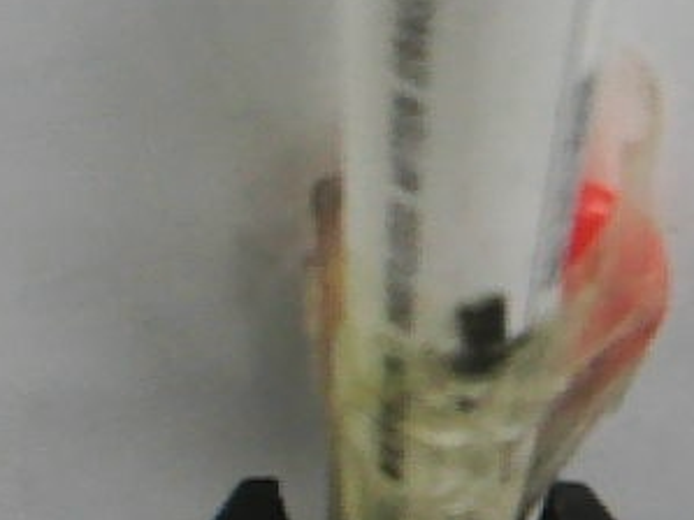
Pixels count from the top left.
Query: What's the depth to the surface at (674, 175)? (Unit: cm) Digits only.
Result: 9.6
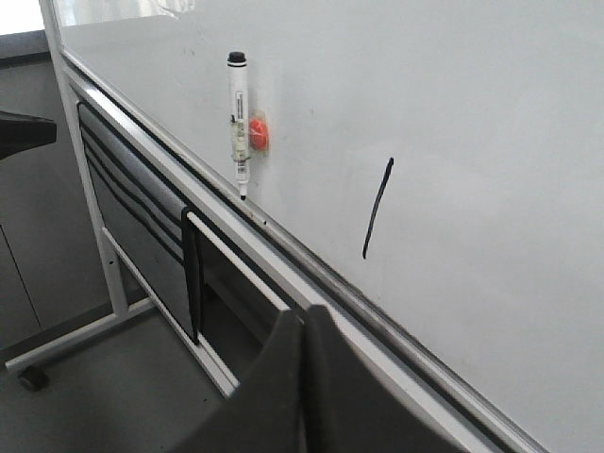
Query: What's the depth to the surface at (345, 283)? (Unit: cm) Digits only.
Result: 39.0
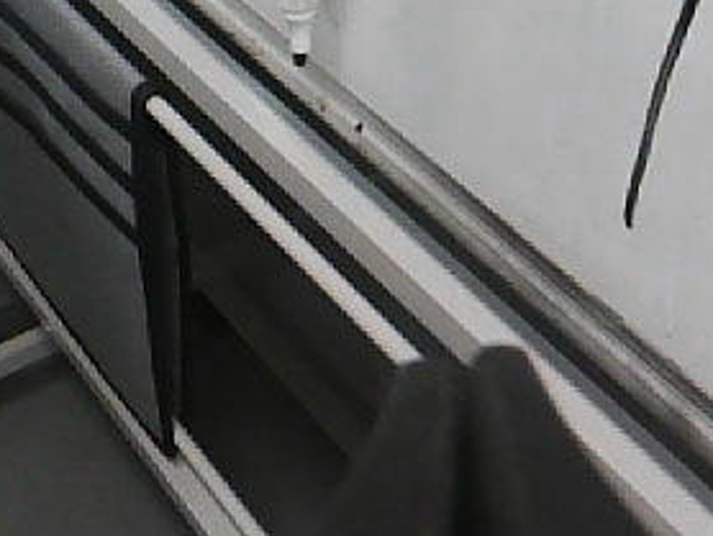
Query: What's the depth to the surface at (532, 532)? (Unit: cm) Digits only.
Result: 8.4
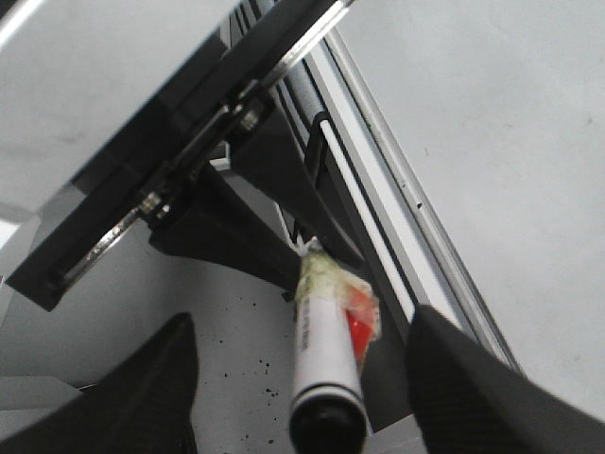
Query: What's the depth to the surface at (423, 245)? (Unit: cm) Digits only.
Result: 34.8
